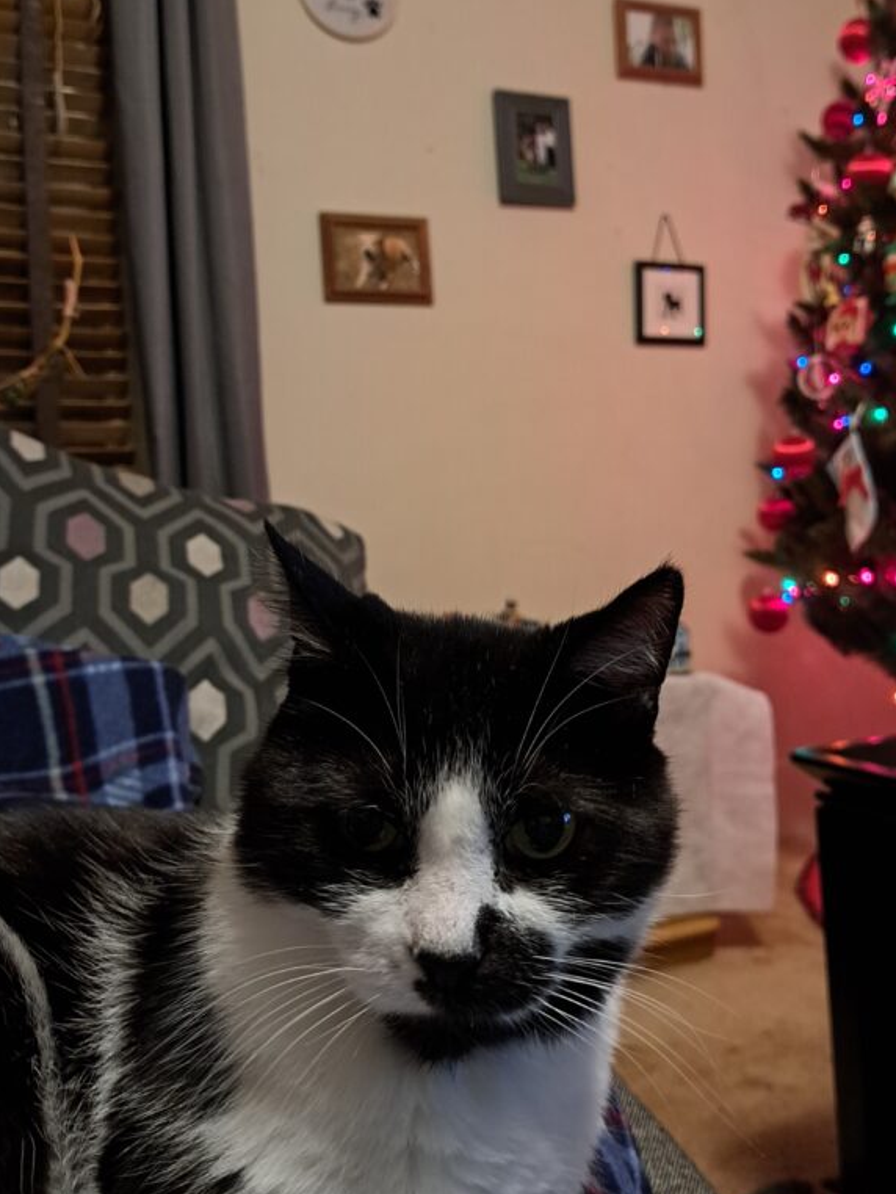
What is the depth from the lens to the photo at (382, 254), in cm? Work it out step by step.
Opposite edges: (320, 261), (431, 261)
Physical size parallel to the image plane ≈ 20.8 cm
Size in the image = 431 - 320 = 111 px
Focal length ≈ 1110 px
Depth = focal length · physical size / size in the image = 1110 · 20.8 / 111 = 208.0 cm
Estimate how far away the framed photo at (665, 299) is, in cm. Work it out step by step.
Opposite edges: (669, 262), (669, 347)
Physical size parallel to the image plane ≈ 18.2 cm
Size in the image = 347 - 262 = 85 px
Depth = focal length · physical size / size in the image = 1110 · 18.2 / 85 = 237.7 cm
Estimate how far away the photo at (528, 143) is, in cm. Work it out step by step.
Opposite edges: (530, 93), (537, 209)
Physical size parallel to the image plane ≈ 23.1 cm
Size in the image = √((537 - 530)² + (209 - 93)²) = 116 px
Depth = focal length · physical size / size in the image = 1110 · 23.1 / 116 = 221.0 cm
